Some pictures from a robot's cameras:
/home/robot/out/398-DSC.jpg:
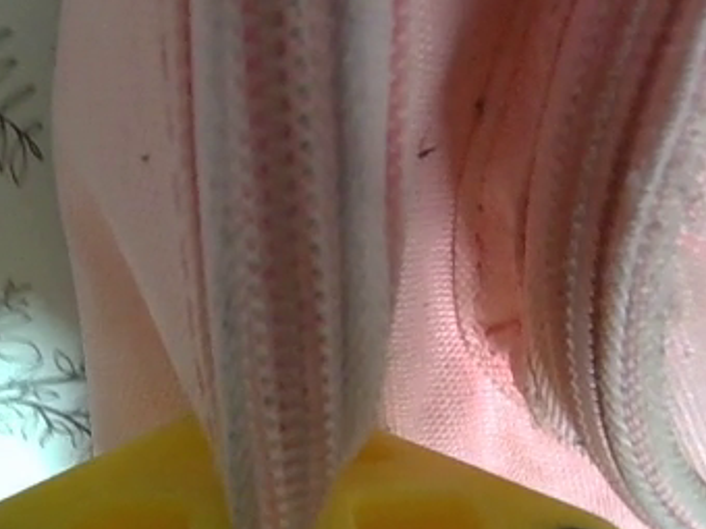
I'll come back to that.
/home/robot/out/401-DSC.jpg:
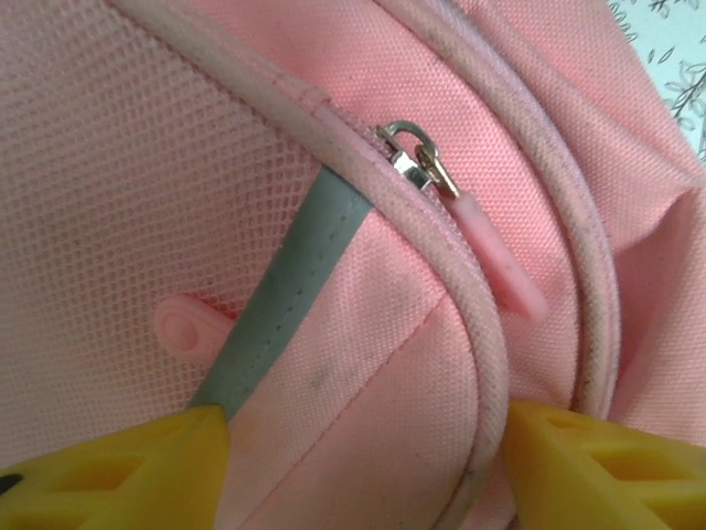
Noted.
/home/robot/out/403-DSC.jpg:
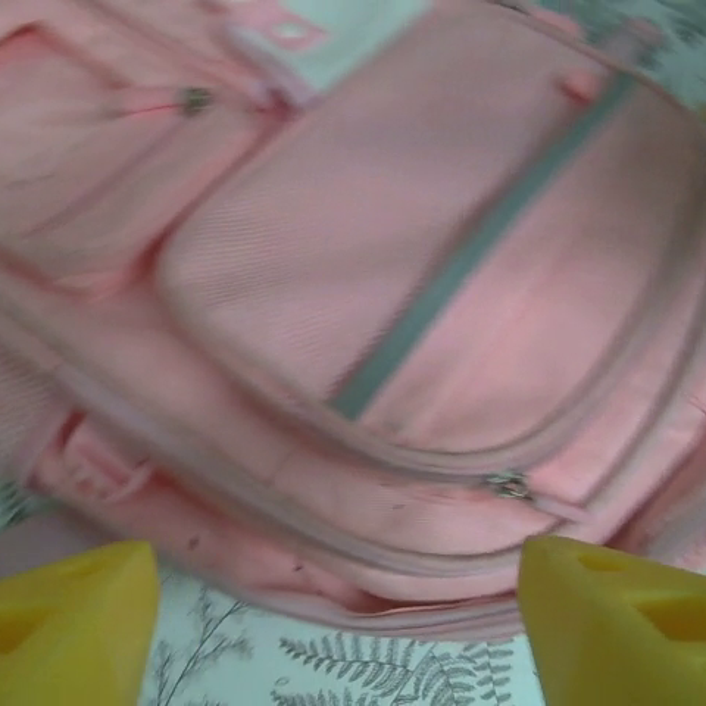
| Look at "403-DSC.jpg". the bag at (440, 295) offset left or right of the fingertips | 34 mm right |
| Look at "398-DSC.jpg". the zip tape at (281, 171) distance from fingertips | 45 mm |
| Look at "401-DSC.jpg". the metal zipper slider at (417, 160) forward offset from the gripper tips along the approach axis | 6 mm |
